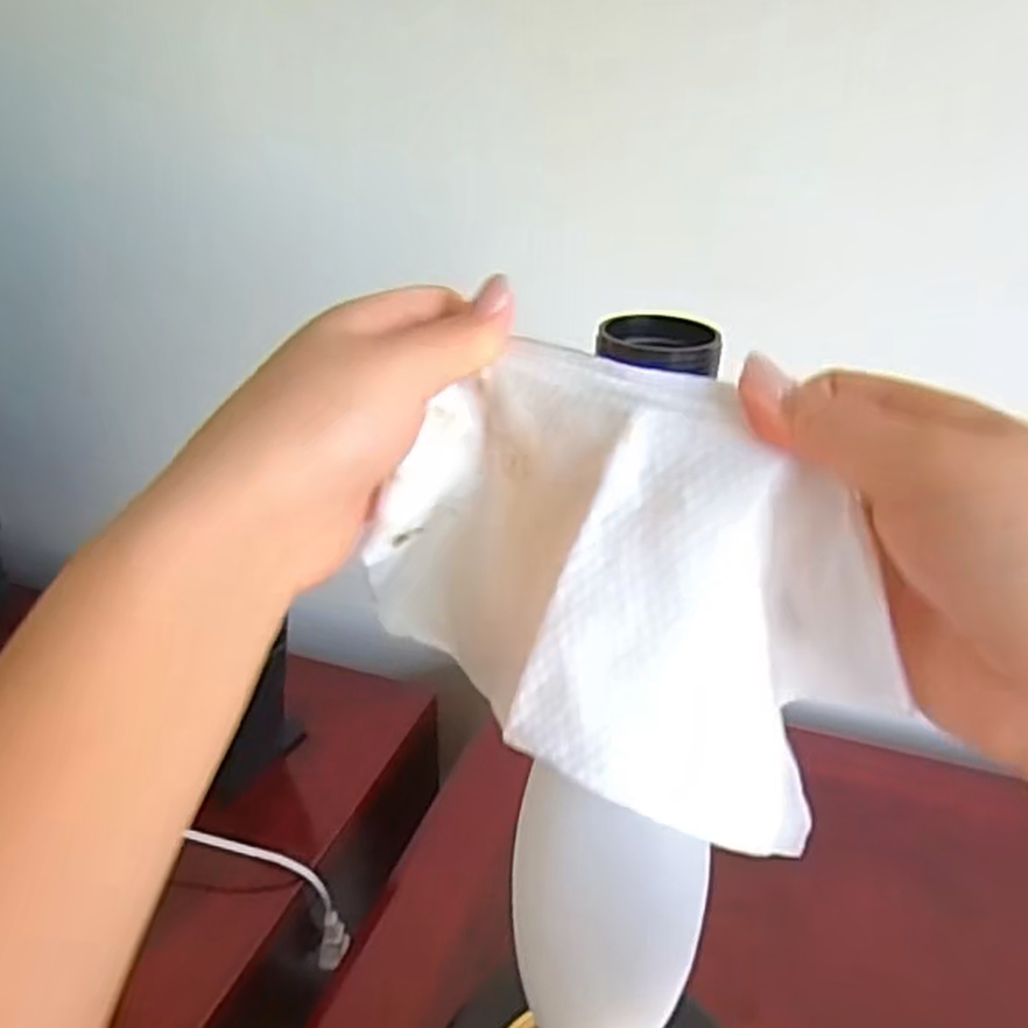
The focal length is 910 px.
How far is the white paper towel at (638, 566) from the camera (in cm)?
28.4
